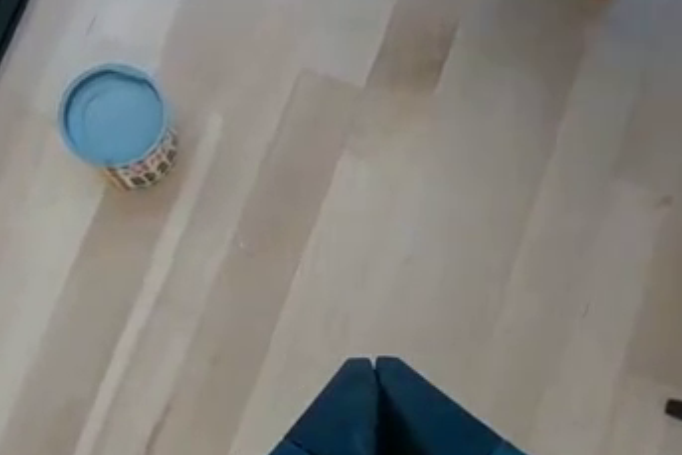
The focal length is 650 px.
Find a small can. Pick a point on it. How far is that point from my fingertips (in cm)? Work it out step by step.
Where the fingertips would meet: at (367, 385), depth: about 11.0 cm
Small can: at (114, 116), depth: about 39.0 cm
Ahead = object depth - fingertip depth = 39.0 - 11.0 = 28.0 cm
Right of the fingertips: about -12.8 cm
Down from the fingertips: about -11.4 cm
Total distance = sqrt(ahead^2 + right^2 + down^2) = sqrt(28.0^2 + (-12.8)^2 + (-11.4)^2) = 32.8 cm
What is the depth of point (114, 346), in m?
0.43
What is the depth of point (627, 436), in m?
0.44
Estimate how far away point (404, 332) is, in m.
0.44
